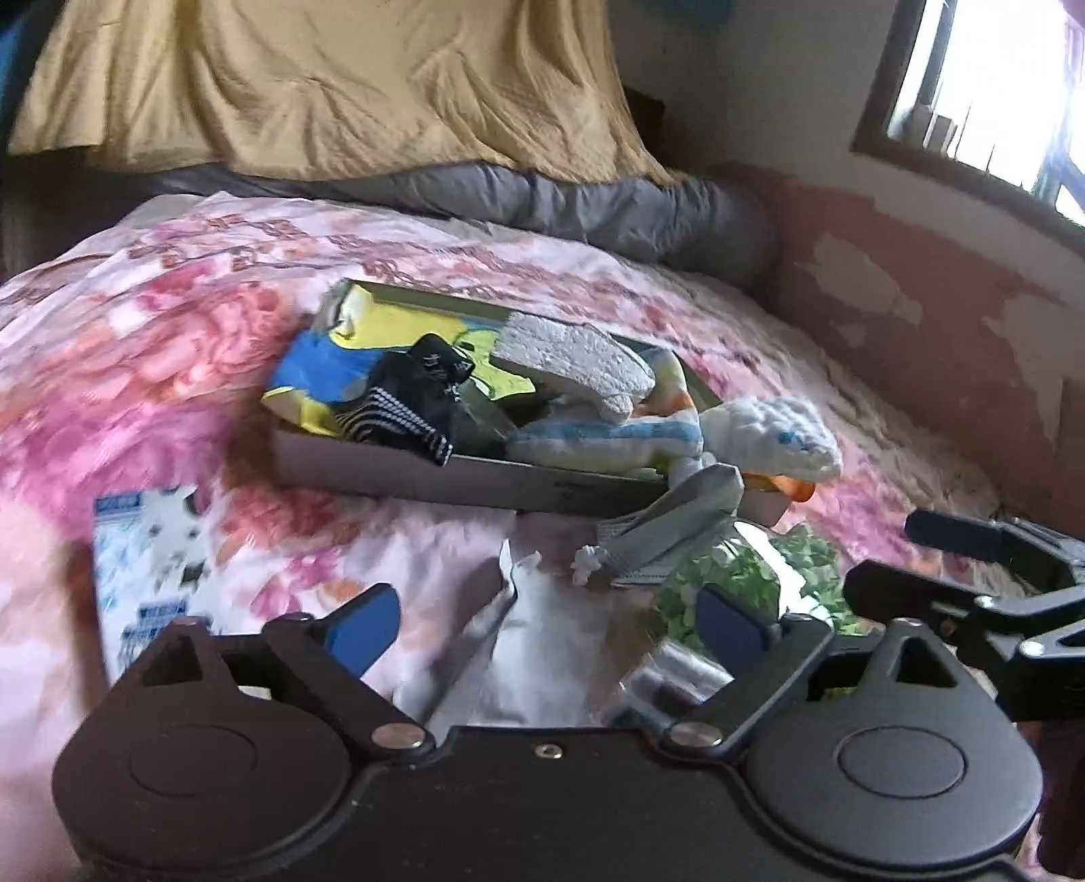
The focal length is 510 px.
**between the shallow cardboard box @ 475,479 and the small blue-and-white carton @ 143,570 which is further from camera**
shallow cardboard box

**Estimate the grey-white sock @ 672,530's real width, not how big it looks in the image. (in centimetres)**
3.4

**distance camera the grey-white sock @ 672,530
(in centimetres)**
25.2

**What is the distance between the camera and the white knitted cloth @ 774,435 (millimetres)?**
291

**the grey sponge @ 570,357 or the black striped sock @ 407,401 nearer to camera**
black striped sock

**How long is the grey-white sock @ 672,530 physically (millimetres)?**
99

